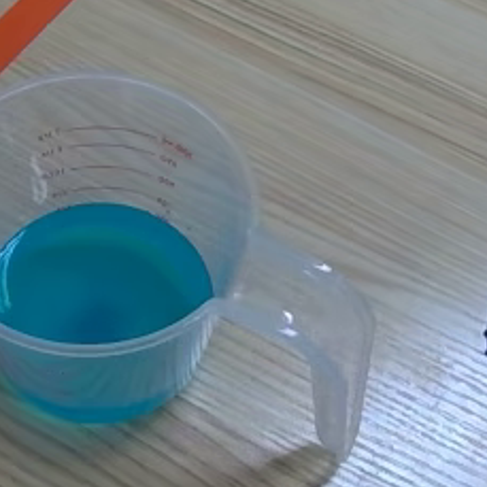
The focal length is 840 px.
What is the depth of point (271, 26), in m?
0.386
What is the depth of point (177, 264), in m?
0.286
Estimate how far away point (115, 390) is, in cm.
24.8
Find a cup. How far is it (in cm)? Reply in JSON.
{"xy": [49, 145], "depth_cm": 26.0}
